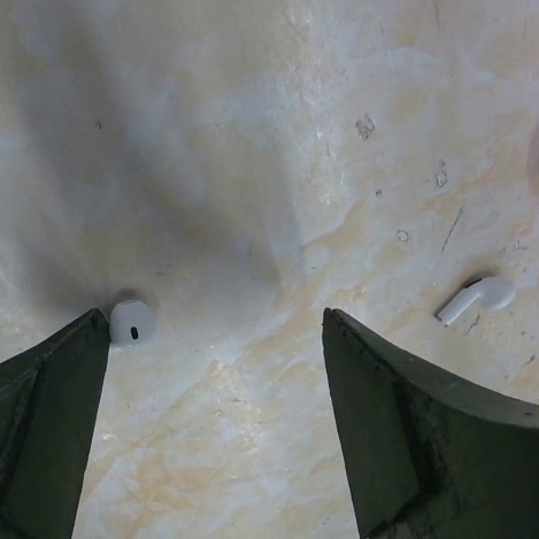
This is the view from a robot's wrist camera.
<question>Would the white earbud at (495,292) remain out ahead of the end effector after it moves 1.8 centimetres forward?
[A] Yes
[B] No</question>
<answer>A</answer>
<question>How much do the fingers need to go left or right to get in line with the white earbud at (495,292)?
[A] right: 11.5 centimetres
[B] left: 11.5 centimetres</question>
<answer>A</answer>
